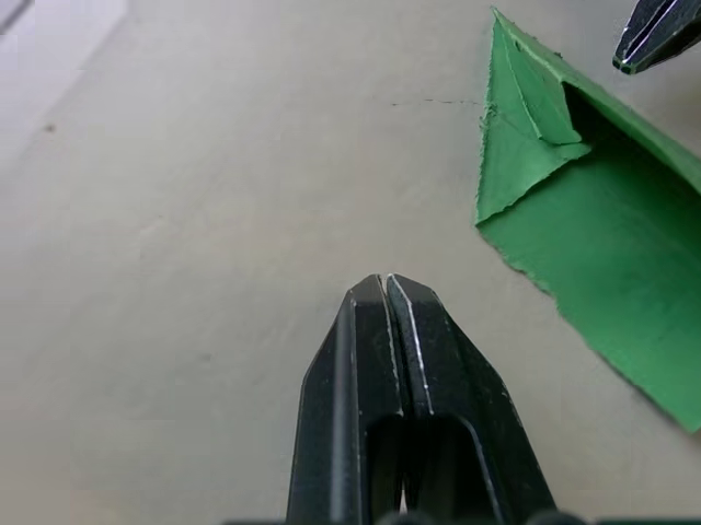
1. Give me the depth of the paper near <592, 234>.
The camera depth at the paper near <592, 234> is 4.4 in.
2. Pixel <507, 141>: less than 10 in from camera? Reply YES or NO.
YES.
3. Which is at a greater distance from the camera, pixel <216, 413> or pixel <483, 91>?
Between pixel <216, 413> and pixel <483, 91>, the one lying at greater depth is pixel <483, 91>.
4. distance camera pixel <163, 237>
Pixel <163, 237> is at a depth of 4.7 in.
5. How far into the scene is pixel <487, 126>, counting from the camera?
The picture puts pixel <487, 126> at a depth of 5.1 in.
6. How far does pixel <494, 263> lie from the point of view of this shot?
The range from the camera to pixel <494, 263> is 4.4 in.
